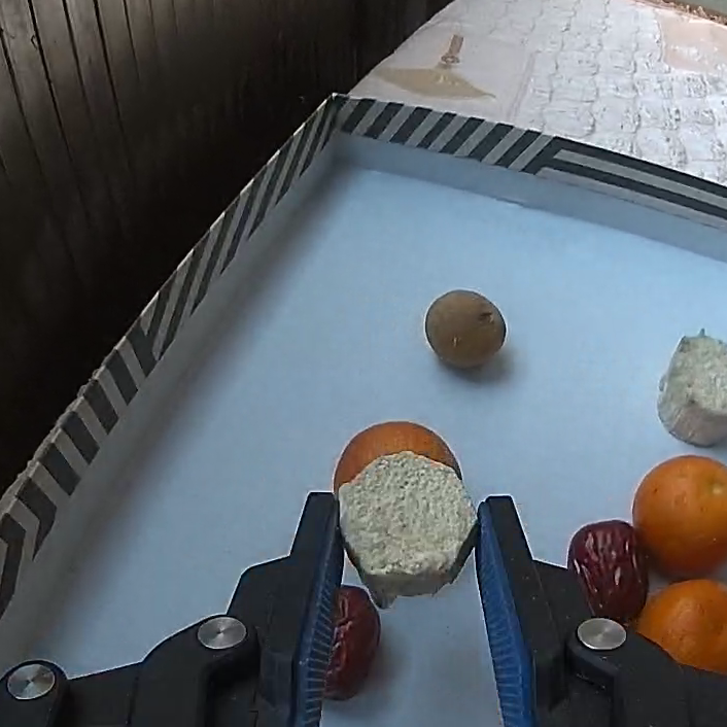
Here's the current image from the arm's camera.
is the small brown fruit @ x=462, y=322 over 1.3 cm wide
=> yes
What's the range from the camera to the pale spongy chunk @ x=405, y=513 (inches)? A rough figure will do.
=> 5 in or so.
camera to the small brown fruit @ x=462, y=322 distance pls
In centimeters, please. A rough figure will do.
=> It's about 19 cm away.
